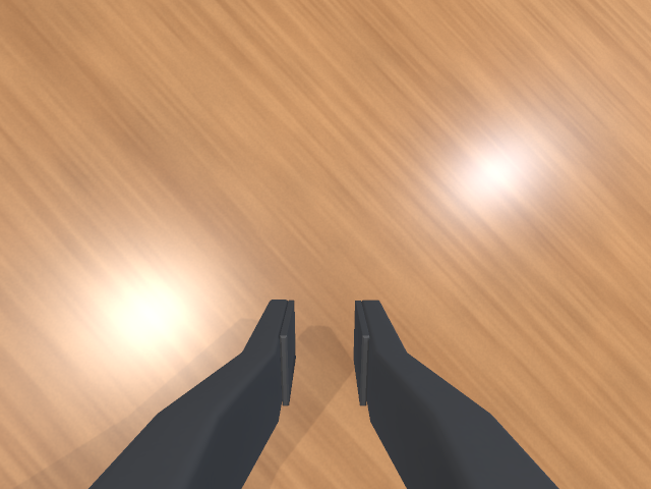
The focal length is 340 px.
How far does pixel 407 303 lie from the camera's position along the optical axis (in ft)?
0.373

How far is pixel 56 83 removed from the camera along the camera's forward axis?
109 millimetres

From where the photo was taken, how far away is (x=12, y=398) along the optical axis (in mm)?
92

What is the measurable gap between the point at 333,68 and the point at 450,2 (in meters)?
0.061

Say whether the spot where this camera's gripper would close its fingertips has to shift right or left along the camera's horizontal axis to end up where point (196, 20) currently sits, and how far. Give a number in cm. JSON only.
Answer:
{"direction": "left", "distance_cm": 4.6}

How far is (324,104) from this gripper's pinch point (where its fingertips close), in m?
0.079

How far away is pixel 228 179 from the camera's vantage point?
112mm

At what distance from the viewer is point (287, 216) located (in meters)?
0.113

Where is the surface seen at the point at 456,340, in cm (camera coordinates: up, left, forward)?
(-3.2, -4.4, 11.4)

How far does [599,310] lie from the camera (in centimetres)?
12.4

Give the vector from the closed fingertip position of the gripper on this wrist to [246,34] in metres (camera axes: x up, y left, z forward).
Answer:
(0.102, 0.028, 0.022)

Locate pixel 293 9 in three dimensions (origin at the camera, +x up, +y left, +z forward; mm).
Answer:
(88, 12, 127)

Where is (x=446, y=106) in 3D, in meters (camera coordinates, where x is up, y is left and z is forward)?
(0.053, -0.046, 0.130)

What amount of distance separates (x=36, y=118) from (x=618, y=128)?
21.6 centimetres

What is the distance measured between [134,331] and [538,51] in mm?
185

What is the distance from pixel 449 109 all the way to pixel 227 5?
9.1cm

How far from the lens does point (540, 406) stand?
11.4 centimetres

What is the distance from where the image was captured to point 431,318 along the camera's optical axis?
0.374 ft

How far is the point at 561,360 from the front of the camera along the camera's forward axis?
0.388 ft

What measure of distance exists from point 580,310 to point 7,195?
0.193 metres

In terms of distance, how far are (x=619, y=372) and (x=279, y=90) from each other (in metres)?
0.158
